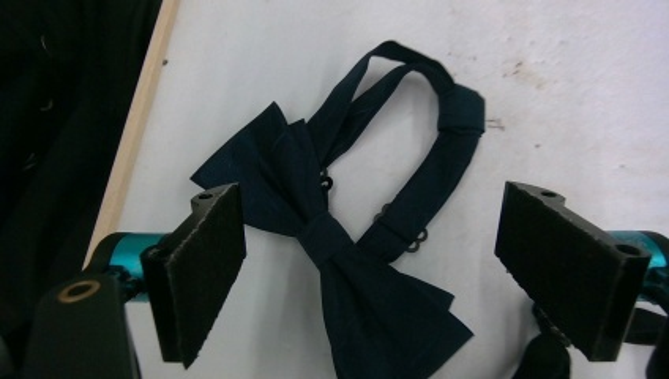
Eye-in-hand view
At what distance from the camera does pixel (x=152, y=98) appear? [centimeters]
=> 16.5 cm.
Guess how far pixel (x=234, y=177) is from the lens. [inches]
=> 5.8 in.
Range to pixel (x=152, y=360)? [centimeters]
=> 13.3 cm.
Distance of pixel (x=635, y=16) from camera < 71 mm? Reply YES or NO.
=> NO.
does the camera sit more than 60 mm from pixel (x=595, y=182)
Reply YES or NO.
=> YES.
